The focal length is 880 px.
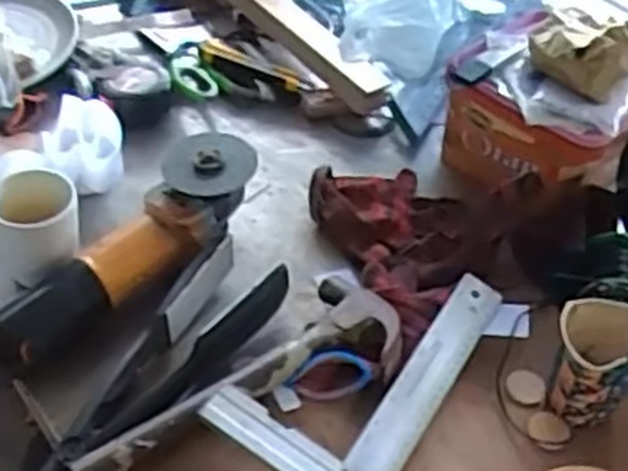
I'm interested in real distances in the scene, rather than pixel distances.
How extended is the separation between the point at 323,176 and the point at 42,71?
34.9 centimetres

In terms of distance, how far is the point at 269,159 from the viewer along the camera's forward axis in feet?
3.11

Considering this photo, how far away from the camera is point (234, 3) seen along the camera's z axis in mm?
1135

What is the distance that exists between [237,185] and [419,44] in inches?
9.13

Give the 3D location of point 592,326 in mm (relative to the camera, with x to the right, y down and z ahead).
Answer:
(224, 73, 702)

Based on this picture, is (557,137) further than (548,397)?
Yes

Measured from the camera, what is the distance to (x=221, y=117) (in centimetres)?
97.0

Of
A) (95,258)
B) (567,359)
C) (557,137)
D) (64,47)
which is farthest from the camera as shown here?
(64,47)

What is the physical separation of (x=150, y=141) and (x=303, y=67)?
206 mm

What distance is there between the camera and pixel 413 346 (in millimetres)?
741

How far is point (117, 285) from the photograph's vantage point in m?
0.76

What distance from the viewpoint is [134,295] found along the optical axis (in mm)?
760

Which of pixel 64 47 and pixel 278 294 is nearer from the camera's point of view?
pixel 278 294

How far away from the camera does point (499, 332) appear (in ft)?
2.50

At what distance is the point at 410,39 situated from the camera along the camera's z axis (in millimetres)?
844

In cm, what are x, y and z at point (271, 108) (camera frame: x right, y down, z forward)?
(-4.9, -14.7, 101.0)

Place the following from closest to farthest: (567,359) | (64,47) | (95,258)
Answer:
1. (567,359)
2. (95,258)
3. (64,47)

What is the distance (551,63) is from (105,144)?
449 millimetres

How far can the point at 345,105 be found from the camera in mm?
1007

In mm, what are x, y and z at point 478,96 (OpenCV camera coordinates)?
(167, -141, 886)

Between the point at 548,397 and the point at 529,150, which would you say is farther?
the point at 529,150

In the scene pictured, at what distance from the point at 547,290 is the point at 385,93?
31.9 centimetres

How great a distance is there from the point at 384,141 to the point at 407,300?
10.77 inches
